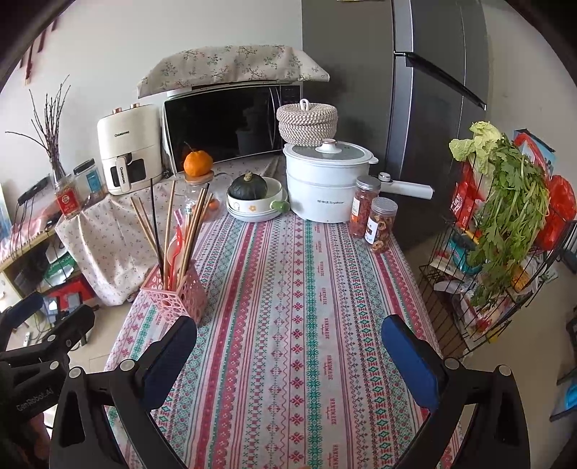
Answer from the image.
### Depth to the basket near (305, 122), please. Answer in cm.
47.6 cm

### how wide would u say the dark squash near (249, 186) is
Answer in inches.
3.9 in

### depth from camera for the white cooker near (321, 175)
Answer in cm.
47.5 cm

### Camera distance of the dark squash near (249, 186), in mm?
547 mm

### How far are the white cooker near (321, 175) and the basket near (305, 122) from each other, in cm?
14.7 cm

